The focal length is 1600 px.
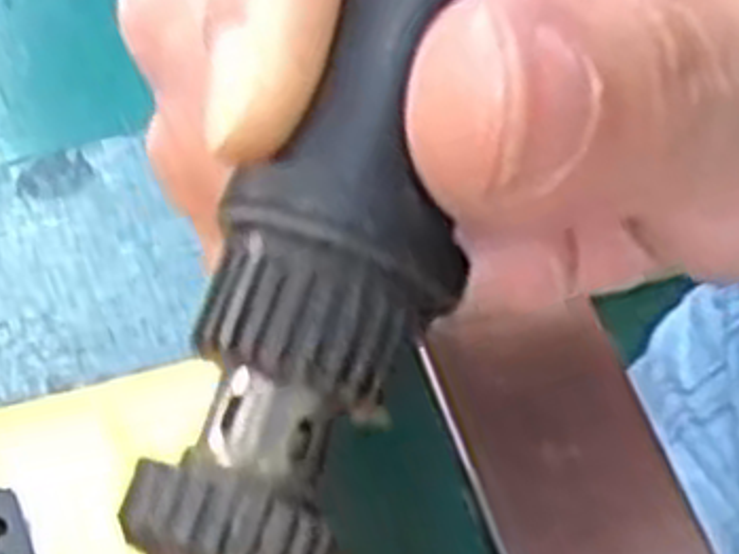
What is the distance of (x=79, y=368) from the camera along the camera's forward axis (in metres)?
0.22

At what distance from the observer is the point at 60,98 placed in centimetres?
25.9

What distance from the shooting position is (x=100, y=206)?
0.787ft

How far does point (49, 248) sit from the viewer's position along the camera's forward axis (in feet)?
0.77

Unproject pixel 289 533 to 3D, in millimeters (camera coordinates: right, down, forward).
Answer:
(-7, 21, 133)

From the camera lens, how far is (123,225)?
23.7 cm

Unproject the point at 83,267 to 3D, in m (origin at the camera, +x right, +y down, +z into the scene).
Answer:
(-0.042, -0.001, 0.232)

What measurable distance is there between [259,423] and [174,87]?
0.04 m

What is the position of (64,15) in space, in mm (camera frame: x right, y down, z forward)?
(-52, -45, 267)

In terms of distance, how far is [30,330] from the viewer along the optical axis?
8.86 inches

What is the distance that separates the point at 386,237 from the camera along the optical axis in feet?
0.45

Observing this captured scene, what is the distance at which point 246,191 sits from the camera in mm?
139

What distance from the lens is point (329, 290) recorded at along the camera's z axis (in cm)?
13.5
